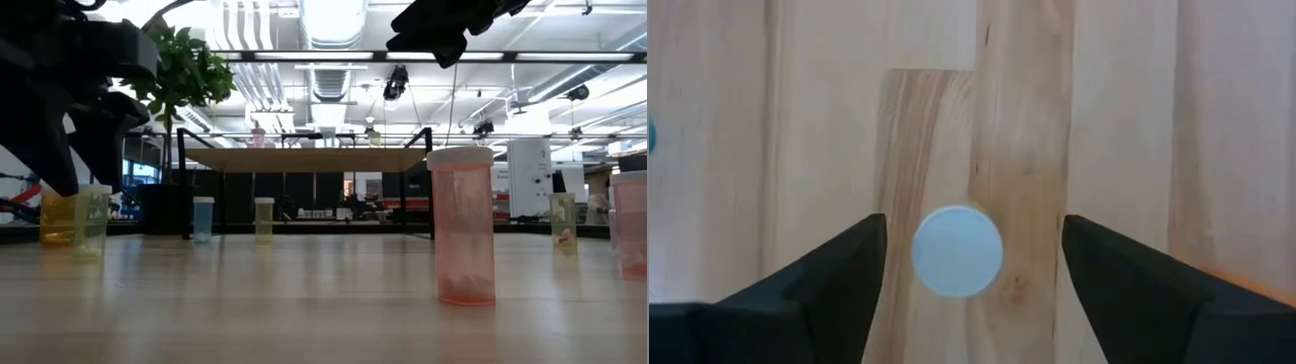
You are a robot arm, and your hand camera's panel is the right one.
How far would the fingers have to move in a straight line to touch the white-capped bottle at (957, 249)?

1 centimeter

